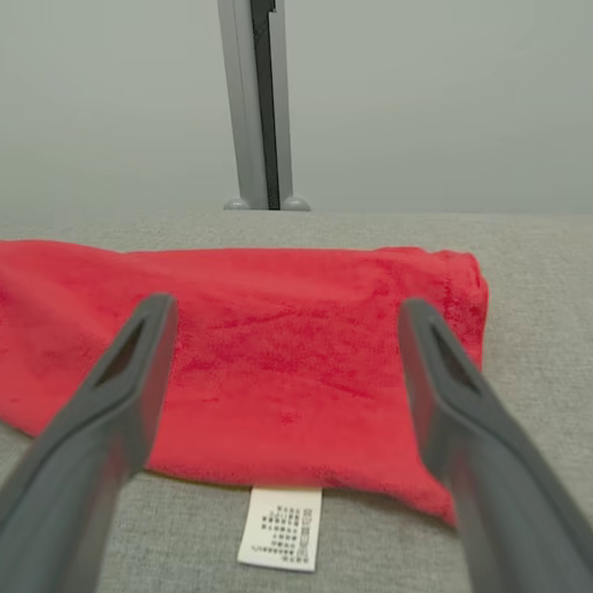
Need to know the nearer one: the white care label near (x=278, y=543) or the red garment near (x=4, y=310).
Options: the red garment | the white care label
the white care label
